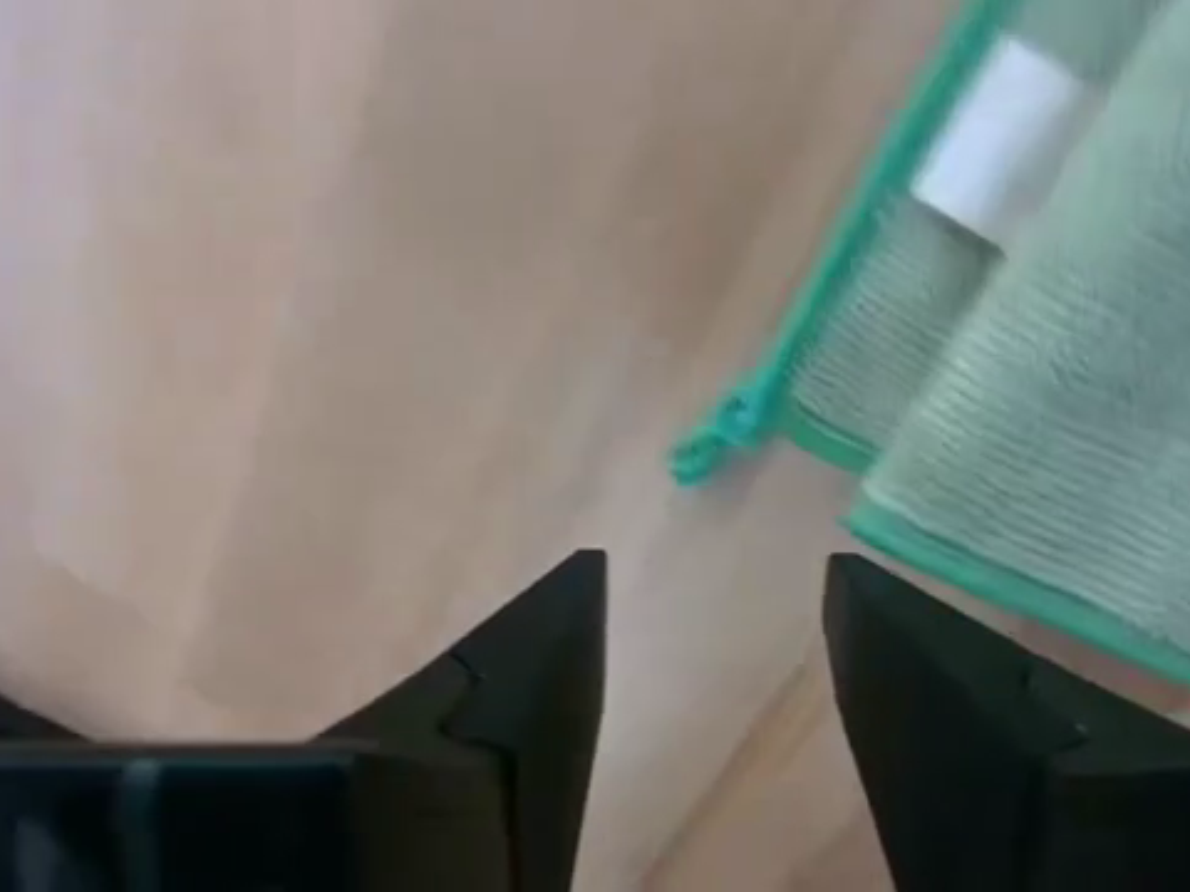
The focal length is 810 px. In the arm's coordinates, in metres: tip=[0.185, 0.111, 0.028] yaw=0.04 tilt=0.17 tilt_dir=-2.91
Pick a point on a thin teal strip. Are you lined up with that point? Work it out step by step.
Thin teal strip: at (742, 422)
Going straight down, the gripper lands at: (753, 469)
Error right in the picture ≈ -0.002 m
Error up in the picture ≈ 0.010 m
Picture right, in the arm's axes = (cos(yaw), sin(yaw)) = (cos(0.04), sin(0.04)) = (0.999, 0.040)
Picture up, in the arm's axes = (-sin(yaw), cos(yaw)) = (-0.040, 0.999)
Move = error right · picture right + error up · picture up = -0.002 · (0.999, 0.040) + 0.010 · (-0.040, 0.999) = (-0.002, 0.010) m
Goal = tip + move = (0.185, 0.111) + (-0.002, 0.010) = (0.183, 0.121) m
Distance to move = √((-0.002)² + 0.010²) = 0.010 m
Lined up (within 0.02 m)? 0.010 < 0.02, so yes
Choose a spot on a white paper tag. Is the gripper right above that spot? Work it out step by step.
White paper tag: at (1025, 112)
Going straight down, the gripper lands at: (753, 469)
Error right in the picture ≈ 0.038 m
Error up in the picture ≈ 0.062 m
Picture right, in the arm's axes = (cos(yaw), sin(yaw)) = (cos(0.04), sin(0.04)) = (0.999, 0.040)
Picture up, in the arm's axes = (-sin(yaw), cos(yaw)) = (-0.040, 0.999)
Move = error right · picture right + error up · picture up = 0.038 · (0.999, 0.040) + 0.062 · (-0.040, 0.999) = (0.035, 0.063) m
Goal = tip + move = (0.185, 0.111) + (0.035, 0.063) = (0.220, 0.174) m
Distance to move = √(0.035² + 0.063²) = 0.072 m
Lined up (within 0.02 m)? 0.072 ≥ 0.02, so no
